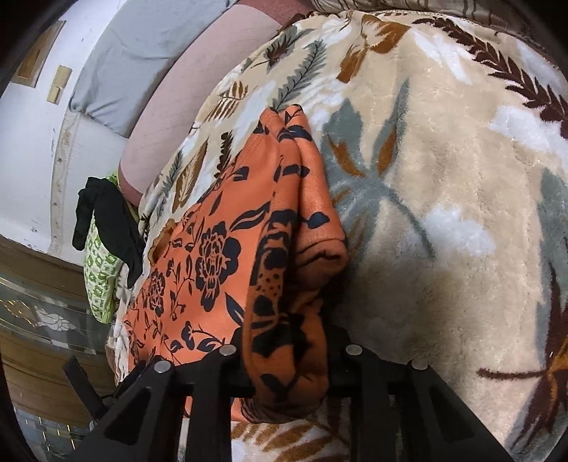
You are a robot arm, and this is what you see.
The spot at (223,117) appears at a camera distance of 37.8 cm.
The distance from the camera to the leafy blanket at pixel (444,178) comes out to 8.6 cm.
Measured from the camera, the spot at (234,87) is 36.8 cm away.
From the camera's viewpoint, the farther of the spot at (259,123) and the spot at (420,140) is the spot at (259,123).
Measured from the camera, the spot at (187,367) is 7.1 cm away.
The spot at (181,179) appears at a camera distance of 41.1 cm.
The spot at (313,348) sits 7.8 cm from the camera.
